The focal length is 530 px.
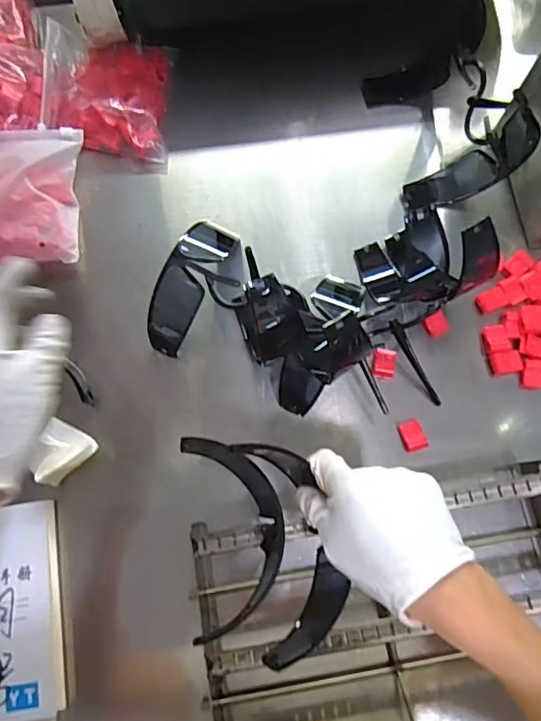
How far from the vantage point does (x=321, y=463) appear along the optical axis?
0.361 meters

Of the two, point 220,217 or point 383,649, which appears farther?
point 220,217

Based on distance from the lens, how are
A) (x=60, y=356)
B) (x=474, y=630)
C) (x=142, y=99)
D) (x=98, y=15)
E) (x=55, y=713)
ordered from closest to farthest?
(x=474, y=630) → (x=60, y=356) → (x=55, y=713) → (x=98, y=15) → (x=142, y=99)

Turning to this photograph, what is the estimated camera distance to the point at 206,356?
0.521 meters

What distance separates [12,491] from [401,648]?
1.137 ft

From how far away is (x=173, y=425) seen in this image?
1.714 feet

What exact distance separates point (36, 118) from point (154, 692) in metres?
0.652

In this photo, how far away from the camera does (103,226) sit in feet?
1.831

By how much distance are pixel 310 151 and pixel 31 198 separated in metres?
0.299

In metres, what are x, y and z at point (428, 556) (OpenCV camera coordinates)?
(0.092, 0.114, 0.306)

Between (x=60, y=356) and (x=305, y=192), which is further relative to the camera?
(x=305, y=192)

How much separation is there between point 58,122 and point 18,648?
19.77 inches

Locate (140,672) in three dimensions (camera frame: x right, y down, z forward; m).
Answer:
(-0.152, 0.365, 0.616)

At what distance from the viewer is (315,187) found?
0.576 m

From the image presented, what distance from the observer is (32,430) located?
310 mm

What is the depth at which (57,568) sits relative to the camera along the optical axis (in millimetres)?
469

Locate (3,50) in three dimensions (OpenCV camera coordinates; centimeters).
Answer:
(-28.5, -33.1, 56.4)

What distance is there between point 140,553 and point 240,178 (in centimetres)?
45.9

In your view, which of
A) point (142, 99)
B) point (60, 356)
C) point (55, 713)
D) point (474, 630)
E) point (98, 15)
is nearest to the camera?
point (474, 630)

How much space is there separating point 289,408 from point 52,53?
45.8 cm

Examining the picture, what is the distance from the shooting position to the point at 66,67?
0.570 m

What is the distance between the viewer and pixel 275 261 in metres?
0.547

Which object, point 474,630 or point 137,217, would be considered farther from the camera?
point 137,217
